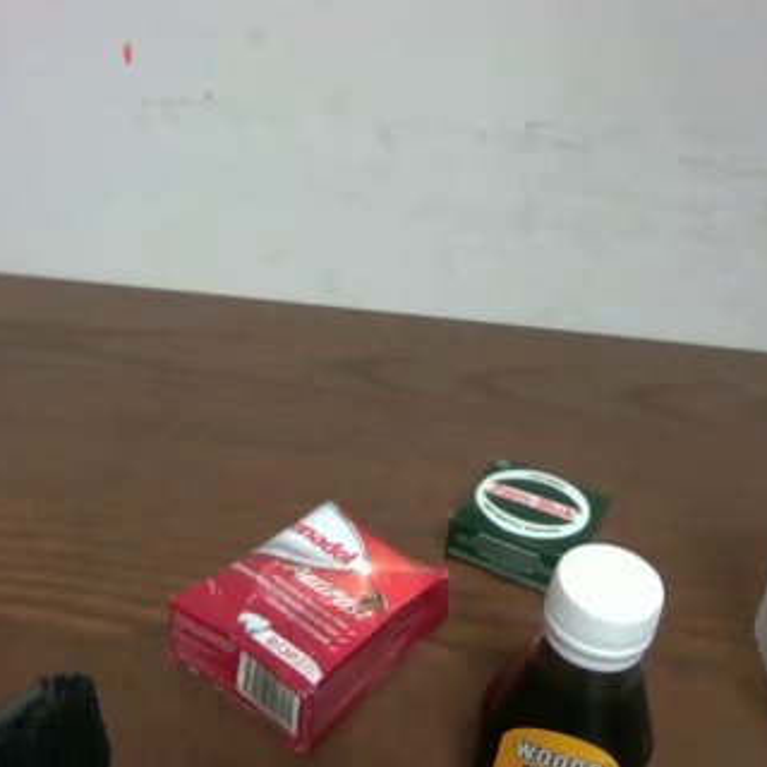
Operator: Relative to the gripper's current aim, how far over and up or down is the dark bottle located at column 562, row 751?
Robot: 3.1 centimetres right, then 10.7 centimetres down
Operator: For the next grasp on the white cap located at column 605, row 595, shift left or shift right?
Robot: right
Operator: Is the red box located at column 296, row 626 located at the right of the gripper, in this picture?
Robot: no
Operator: Fingertips: closer than 61 centimetres to the dark green Zam-Buk ointment box located at column 530, row 514?
Robot: yes
Operator: The white cap located at column 605, row 595 — how far ahead of the fingertips along the approach axis?
Robot: around 9.4 centimetres
